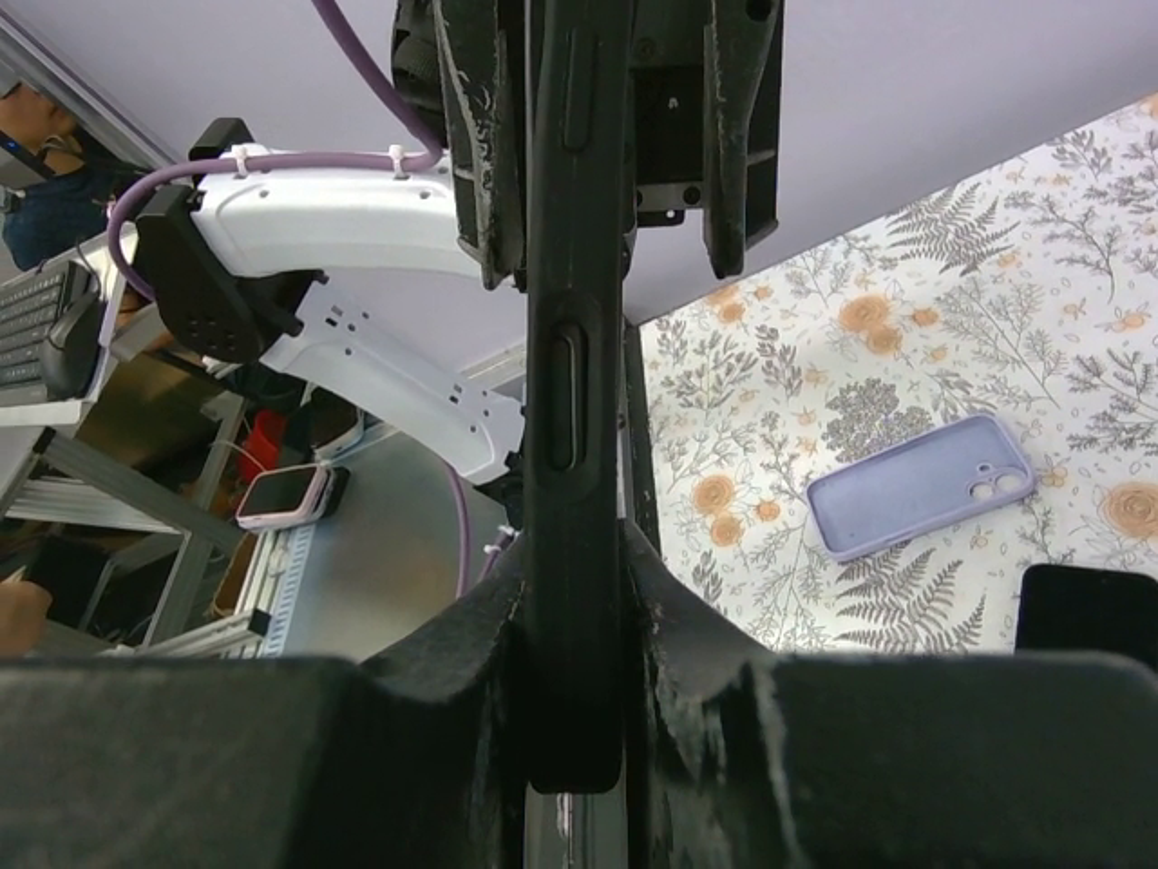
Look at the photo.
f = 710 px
Length of the lilac case (longest side), in millimetres? Digits only.
152
Estimate how far from the lens the phone at (286, 496) is. Use millimetres. Digits only.
938
